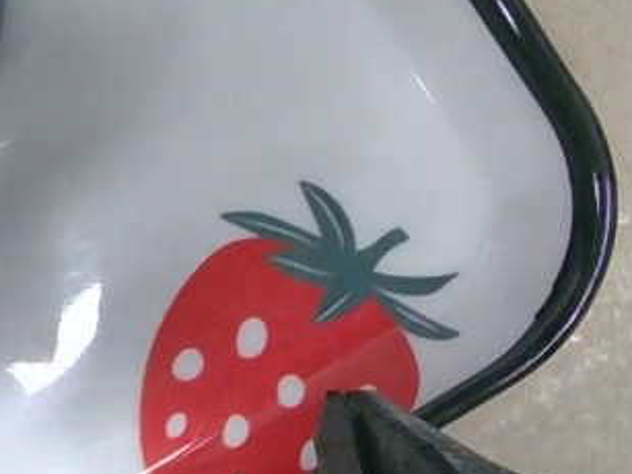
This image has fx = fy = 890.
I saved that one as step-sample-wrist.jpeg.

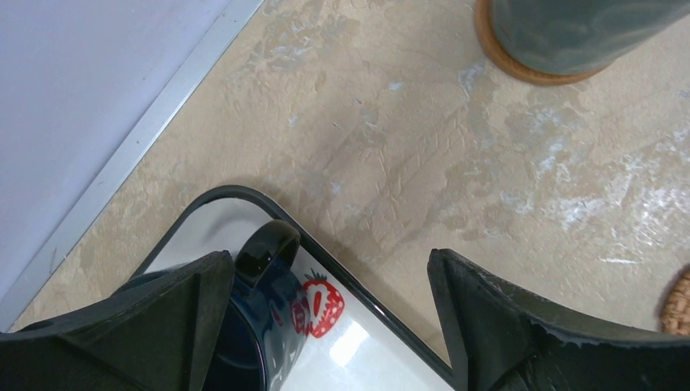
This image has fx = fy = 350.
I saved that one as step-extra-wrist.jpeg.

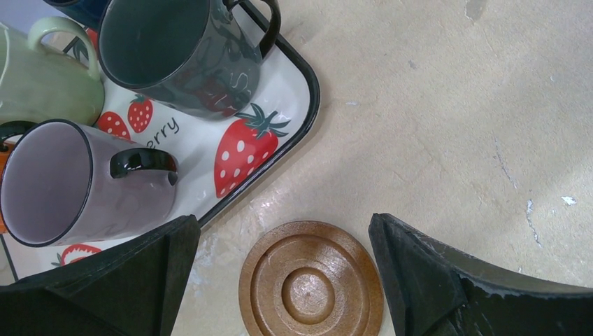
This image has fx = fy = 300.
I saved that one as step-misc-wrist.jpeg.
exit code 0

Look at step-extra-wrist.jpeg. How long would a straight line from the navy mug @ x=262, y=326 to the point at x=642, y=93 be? 245 mm
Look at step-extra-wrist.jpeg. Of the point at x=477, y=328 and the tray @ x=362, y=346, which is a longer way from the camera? the tray @ x=362, y=346
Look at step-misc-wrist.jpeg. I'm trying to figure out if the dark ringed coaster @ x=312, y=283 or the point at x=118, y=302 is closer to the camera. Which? the point at x=118, y=302
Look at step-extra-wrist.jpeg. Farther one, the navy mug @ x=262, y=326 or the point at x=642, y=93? the point at x=642, y=93
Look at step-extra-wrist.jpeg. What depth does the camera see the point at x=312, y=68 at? 232 mm
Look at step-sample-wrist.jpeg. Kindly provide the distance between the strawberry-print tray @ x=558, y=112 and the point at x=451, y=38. 27 mm
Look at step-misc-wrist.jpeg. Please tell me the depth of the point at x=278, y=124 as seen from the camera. 251 mm
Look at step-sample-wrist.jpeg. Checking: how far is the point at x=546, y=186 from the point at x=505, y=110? 19 mm
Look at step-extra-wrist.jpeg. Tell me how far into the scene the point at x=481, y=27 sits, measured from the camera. 209 mm
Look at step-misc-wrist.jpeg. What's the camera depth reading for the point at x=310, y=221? 226 mm
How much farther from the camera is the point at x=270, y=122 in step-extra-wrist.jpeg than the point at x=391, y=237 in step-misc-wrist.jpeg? 113 mm
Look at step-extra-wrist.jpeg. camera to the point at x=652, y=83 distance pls 198 mm
